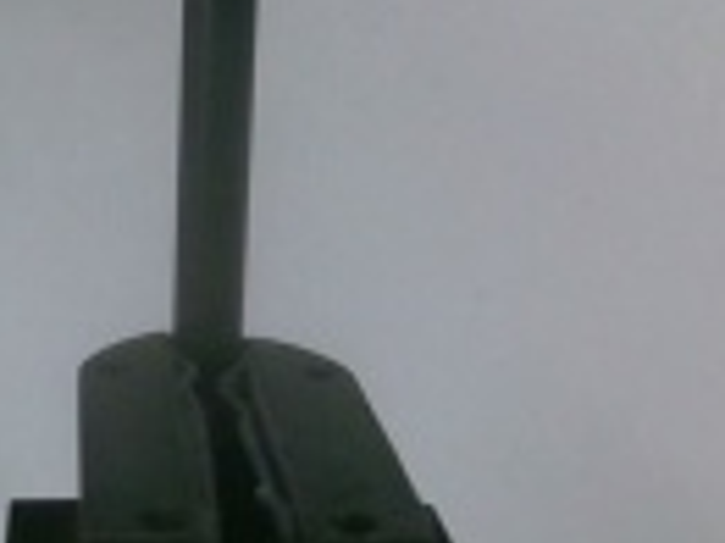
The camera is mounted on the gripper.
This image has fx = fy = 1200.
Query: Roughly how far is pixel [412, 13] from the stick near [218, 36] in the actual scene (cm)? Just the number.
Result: 25.5
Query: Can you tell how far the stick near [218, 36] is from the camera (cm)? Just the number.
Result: 10.0
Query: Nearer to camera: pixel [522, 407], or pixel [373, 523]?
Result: pixel [373, 523]
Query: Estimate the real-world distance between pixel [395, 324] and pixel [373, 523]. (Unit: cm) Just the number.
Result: 19.1
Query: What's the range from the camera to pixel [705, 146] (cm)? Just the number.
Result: 31.1
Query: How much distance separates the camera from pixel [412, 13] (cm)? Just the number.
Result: 34.9
